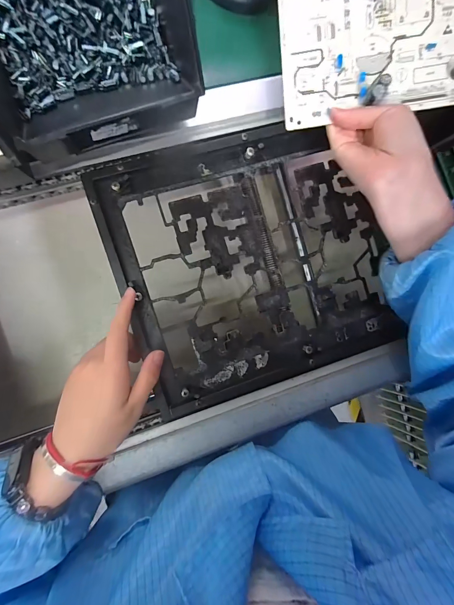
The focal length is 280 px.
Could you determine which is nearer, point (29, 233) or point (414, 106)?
point (414, 106)

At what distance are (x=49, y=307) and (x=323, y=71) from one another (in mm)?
398

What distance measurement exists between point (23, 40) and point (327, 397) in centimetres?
43.6

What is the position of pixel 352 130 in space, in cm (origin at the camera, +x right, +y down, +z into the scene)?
(11.5, -15.8, 25.9)

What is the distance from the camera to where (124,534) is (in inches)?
9.95

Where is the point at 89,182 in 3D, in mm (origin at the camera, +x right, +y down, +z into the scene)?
(-132, -115, 271)

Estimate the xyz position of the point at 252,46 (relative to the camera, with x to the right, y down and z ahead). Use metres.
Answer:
(0.027, -0.265, 0.291)

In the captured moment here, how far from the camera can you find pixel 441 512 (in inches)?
7.65

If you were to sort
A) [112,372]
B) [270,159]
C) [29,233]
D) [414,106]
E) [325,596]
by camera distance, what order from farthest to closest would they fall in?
[29,233], [270,159], [414,106], [112,372], [325,596]

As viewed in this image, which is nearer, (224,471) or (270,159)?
(224,471)

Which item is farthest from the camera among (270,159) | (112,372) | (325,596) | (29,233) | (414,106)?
(29,233)

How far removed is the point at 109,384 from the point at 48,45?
298mm

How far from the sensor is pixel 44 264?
36.1cm

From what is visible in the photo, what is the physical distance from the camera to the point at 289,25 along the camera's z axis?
0.823 ft

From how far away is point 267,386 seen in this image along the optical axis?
31.2 cm

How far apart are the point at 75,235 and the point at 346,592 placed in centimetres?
41.3

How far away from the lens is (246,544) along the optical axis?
177 millimetres

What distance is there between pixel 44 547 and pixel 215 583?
14.4 cm

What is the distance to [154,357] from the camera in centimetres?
24.9

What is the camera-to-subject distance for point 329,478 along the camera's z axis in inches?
9.47

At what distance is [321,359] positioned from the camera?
31.9cm

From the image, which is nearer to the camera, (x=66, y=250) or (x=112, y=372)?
(x=112, y=372)

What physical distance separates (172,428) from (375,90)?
362 millimetres
